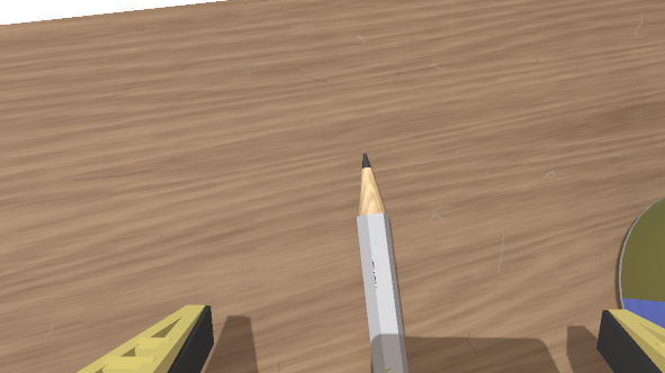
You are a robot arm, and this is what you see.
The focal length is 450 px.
Question: Checking alignment with the spot at pixel (8,43): does the arm go left or right?
Answer: left

Question: on the wrist cam picture how far up or down is the spot at pixel (8,43) from where the fingers aim
Answer: 6.2 centimetres up

Question: If the end effector should aim straight at the spot at pixel (314,35), what in-plane move is needed?
Answer: 2.6 centimetres to the left / 6.4 centimetres up

Question: Say how far the tool tip is from the pencil at (383,301).
Answer: 1.8 centimetres

Question: I need to center on the spot at pixel (449,280). Shift left or right?
Answer: right

Question: What forward advance puts the fingertips level with the spot at pixel (8,43)?
Answer: 4.3 centimetres

Question: What's the forward offset of the spot at pixel (449,280) from the fingertips along the tool axis?
Answer: 3.0 centimetres

